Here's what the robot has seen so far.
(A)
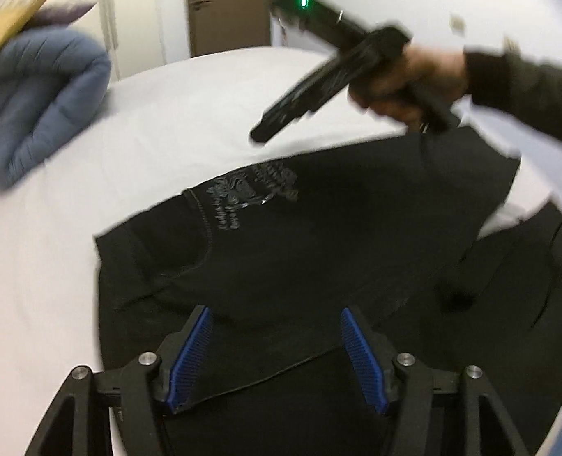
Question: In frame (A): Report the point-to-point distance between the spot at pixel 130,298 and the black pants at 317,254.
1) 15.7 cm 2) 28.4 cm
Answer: 1

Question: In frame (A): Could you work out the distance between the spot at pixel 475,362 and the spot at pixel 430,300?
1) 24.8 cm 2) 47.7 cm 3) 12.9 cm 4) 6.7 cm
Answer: 4

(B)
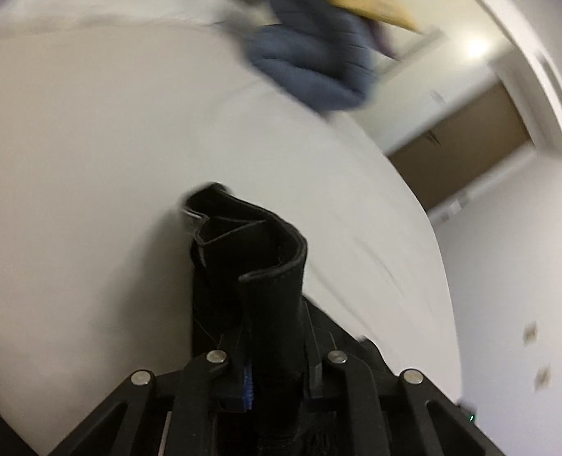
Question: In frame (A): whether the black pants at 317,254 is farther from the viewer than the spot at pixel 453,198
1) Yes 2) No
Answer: 2

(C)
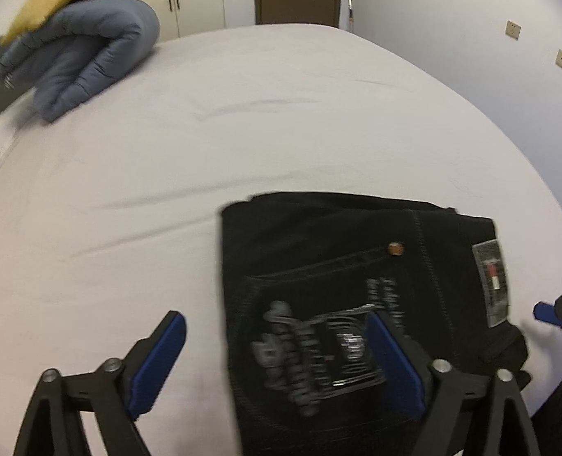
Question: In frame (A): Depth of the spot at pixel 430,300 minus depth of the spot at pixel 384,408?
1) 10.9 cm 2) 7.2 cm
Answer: 1

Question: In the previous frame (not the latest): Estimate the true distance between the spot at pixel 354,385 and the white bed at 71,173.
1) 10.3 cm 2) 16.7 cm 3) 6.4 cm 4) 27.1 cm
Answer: 4

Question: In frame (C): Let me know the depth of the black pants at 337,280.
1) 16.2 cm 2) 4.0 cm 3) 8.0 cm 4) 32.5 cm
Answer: 1

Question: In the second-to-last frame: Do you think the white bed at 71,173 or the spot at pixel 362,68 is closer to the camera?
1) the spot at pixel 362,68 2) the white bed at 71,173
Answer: 2

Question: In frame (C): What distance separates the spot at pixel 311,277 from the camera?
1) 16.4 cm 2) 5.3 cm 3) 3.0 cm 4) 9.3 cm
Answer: 1

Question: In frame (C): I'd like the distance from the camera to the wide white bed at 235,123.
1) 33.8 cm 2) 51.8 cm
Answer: 1

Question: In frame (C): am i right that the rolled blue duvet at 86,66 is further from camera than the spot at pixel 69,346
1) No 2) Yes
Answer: 2

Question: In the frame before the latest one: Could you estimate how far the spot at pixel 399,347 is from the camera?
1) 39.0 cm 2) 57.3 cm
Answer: 1

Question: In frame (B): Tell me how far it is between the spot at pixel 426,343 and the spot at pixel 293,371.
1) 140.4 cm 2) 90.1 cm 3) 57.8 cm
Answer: 3

